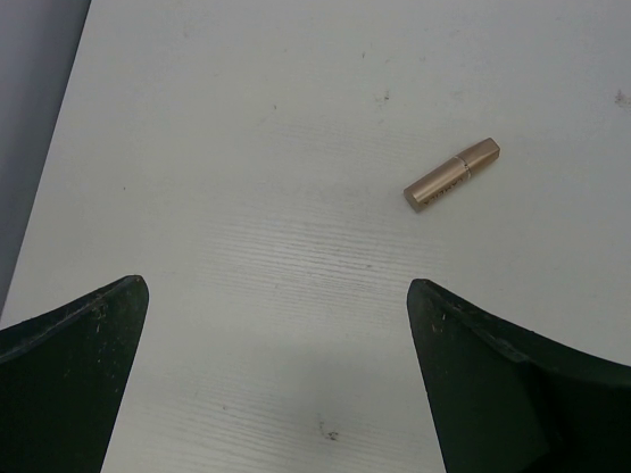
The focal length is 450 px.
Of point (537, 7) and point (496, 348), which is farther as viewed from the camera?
point (537, 7)

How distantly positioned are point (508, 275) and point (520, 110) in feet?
0.452

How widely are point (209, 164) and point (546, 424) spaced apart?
1.118 ft

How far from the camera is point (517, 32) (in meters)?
0.386

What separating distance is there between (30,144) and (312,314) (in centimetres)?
30.0

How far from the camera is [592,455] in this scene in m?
0.063

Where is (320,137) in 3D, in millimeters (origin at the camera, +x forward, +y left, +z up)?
(375, -3, 84)

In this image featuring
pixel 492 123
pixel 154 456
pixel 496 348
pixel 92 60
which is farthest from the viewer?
pixel 92 60

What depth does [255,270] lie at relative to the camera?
1.170ft

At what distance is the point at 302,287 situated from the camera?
0.353 metres

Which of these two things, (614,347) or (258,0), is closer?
(614,347)

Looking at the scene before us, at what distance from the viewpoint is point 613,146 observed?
0.364 meters

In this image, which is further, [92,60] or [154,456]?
[92,60]

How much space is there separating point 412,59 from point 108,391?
0.359 m

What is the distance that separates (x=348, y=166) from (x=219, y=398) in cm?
21.1

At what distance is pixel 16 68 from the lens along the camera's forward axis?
1.219 ft

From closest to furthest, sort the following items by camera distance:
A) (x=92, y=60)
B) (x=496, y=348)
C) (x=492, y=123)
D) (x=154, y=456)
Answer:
(x=496, y=348)
(x=154, y=456)
(x=492, y=123)
(x=92, y=60)

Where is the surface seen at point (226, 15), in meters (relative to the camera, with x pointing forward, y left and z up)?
(0.401, 0.081, 0.203)

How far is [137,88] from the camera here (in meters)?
0.391

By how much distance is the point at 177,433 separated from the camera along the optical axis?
1.101 ft

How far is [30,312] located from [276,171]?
0.238m

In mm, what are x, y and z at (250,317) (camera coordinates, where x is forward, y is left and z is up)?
(350, 51, -64)

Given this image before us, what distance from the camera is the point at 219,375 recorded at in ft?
1.123
